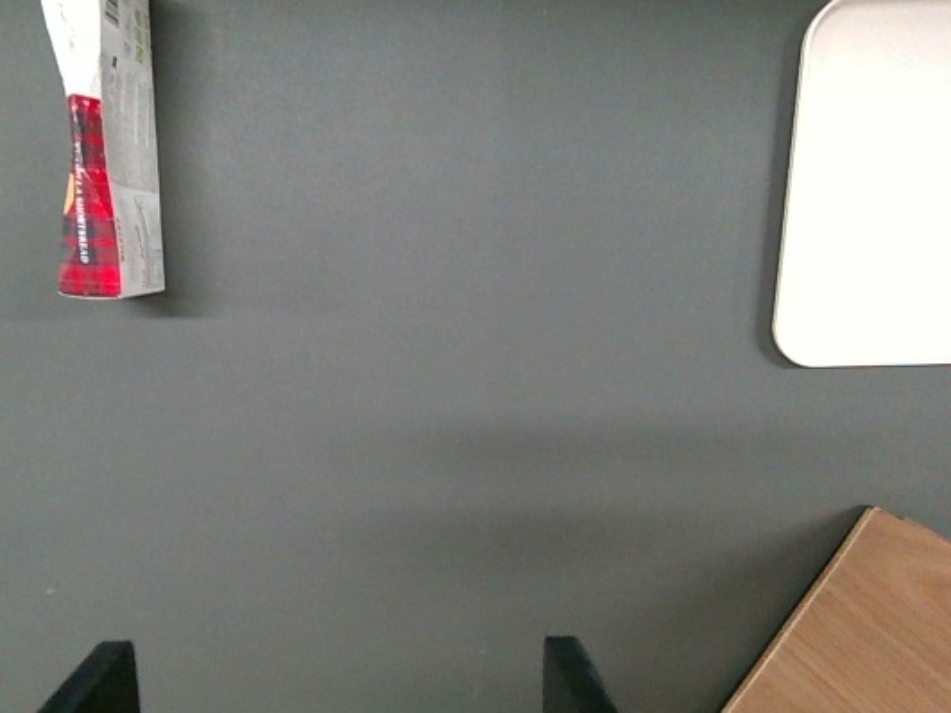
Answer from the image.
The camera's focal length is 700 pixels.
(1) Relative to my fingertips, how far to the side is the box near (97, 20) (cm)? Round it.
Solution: Left by 16 centimetres
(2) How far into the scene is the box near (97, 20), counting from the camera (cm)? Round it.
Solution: ~41 centimetres
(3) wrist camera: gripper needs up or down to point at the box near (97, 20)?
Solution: Up
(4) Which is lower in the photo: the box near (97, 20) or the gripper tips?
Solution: The gripper tips
